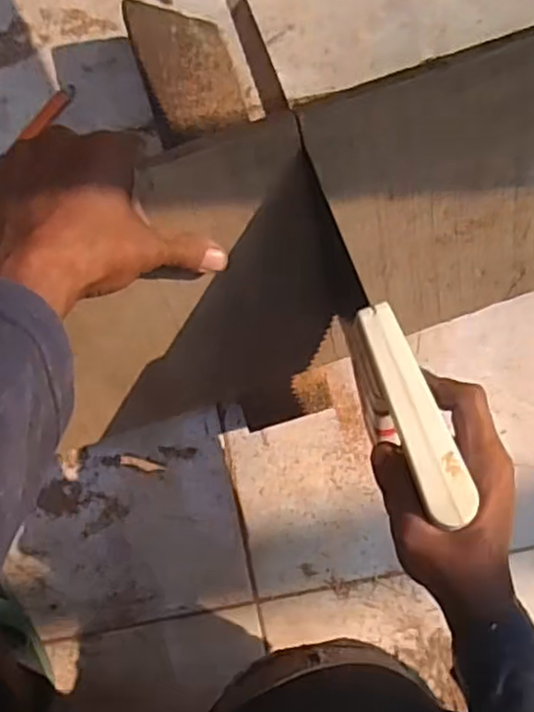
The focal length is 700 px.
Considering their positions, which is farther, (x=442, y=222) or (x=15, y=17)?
(x=15, y=17)

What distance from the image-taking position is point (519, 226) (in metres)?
0.490

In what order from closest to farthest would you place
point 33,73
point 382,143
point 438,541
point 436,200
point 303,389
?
1. point 438,541
2. point 382,143
3. point 436,200
4. point 303,389
5. point 33,73

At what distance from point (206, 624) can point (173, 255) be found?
317mm

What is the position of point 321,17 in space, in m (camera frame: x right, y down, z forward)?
(0.045, -0.278, 0.606)

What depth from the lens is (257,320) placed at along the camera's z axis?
485 millimetres

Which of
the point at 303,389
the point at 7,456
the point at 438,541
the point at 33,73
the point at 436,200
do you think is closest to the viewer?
the point at 7,456

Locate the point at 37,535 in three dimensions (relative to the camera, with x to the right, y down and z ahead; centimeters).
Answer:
(-19.0, 14.9, 57.1)

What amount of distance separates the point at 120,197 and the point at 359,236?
15.8 cm

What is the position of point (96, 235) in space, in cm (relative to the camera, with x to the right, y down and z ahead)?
(-8.5, -5.9, 36.0)

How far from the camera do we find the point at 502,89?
0.419 metres

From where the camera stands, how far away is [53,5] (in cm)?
61.2

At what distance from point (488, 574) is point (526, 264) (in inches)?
9.57

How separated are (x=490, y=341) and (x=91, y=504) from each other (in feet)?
1.167

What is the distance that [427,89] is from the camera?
1.333 feet

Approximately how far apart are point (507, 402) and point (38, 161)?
39.9 centimetres

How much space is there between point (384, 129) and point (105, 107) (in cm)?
28.6

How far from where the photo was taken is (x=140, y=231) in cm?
38.2

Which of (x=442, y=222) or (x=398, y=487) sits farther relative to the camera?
(x=442, y=222)

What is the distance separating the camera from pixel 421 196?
0.455 metres

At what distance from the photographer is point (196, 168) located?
405 mm

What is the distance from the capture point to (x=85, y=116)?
60.1 centimetres

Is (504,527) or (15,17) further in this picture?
(15,17)
